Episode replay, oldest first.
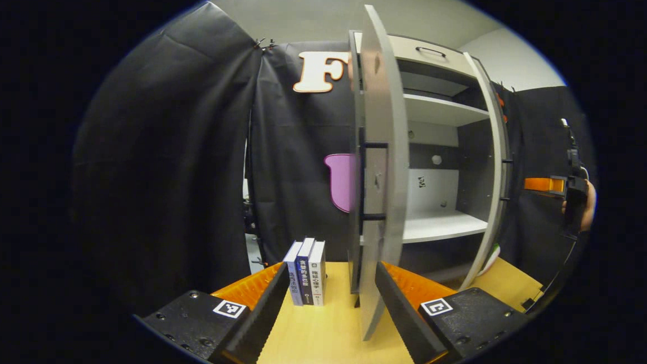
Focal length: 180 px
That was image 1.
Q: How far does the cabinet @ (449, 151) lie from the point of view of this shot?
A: The cabinet @ (449, 151) sits 24.8 inches from the camera.
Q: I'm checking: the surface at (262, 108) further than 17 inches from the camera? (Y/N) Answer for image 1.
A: Y.
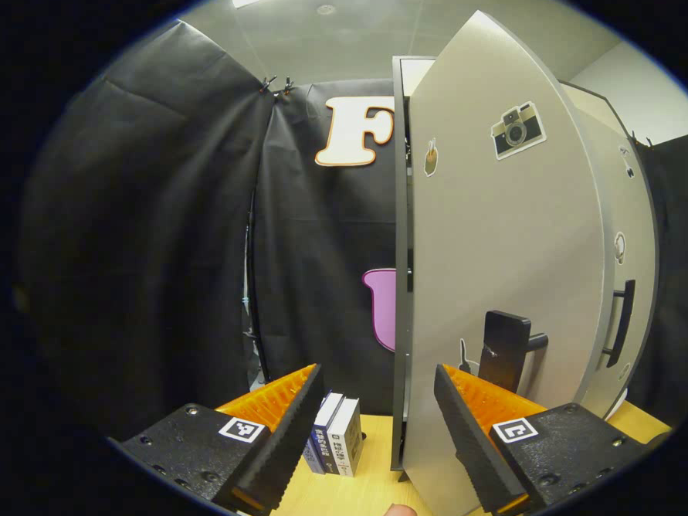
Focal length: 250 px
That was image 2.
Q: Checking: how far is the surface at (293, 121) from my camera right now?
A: The picture puts the surface at (293, 121) at a depth of 27.3 inches.
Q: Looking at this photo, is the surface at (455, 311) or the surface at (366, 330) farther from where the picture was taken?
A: Comparing how far the surface at (455, 311) and the surface at (366, 330) are from the camera, the farther is the surface at (366, 330).
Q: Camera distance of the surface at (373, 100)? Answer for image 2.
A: The camera sees the surface at (373, 100) at a depth of 24.9 inches.
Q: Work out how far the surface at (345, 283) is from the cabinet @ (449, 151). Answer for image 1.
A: Measured in 3D, the distance from the surface at (345, 283) to the cabinet @ (449, 151) is 31.4 inches.
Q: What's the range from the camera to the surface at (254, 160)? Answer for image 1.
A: In camera coordinates, the surface at (254, 160) has a depth of 27.9 inches.
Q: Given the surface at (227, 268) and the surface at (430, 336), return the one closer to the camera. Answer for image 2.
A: The surface at (227, 268) and the surface at (430, 336) differ in depth, and the closer of them is the surface at (430, 336).
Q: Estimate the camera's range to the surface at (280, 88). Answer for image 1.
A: The surface at (280, 88) has a depth from the camera of 27.6 inches.
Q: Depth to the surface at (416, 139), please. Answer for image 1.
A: From where the picture was taken, the surface at (416, 139) is about 25.3 inches away.
